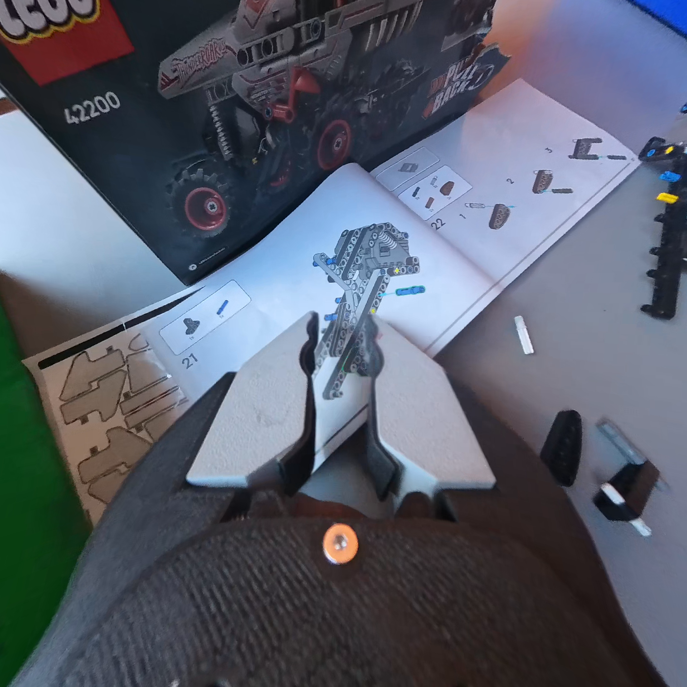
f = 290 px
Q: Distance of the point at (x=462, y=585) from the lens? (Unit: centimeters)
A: 4.5
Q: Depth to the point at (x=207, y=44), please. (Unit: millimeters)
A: 101
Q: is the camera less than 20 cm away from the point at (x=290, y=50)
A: yes
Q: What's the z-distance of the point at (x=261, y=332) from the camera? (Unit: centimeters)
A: 17.1
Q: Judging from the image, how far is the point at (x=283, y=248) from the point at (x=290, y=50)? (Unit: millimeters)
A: 90
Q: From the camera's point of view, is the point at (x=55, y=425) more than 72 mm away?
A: yes
